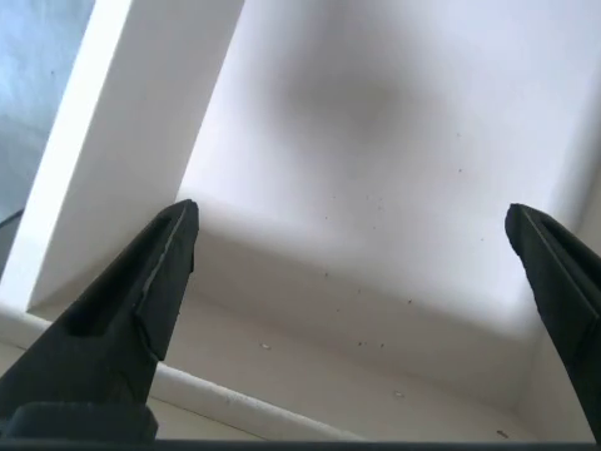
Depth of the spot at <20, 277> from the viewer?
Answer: About 17.9 cm
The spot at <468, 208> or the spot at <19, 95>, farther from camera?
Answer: The spot at <19, 95>
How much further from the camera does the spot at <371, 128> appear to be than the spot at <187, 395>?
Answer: About 15.1 cm
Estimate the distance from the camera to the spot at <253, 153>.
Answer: About 35.0 cm
